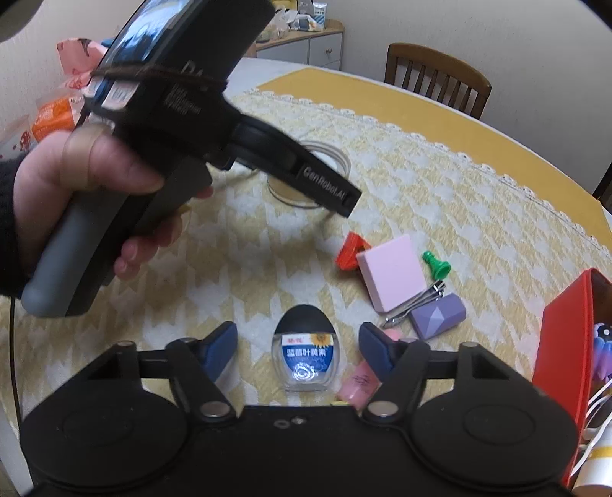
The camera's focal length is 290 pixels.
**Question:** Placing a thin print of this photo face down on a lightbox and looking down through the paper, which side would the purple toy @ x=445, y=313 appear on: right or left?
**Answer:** Left

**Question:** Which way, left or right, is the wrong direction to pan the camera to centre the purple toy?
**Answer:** Left

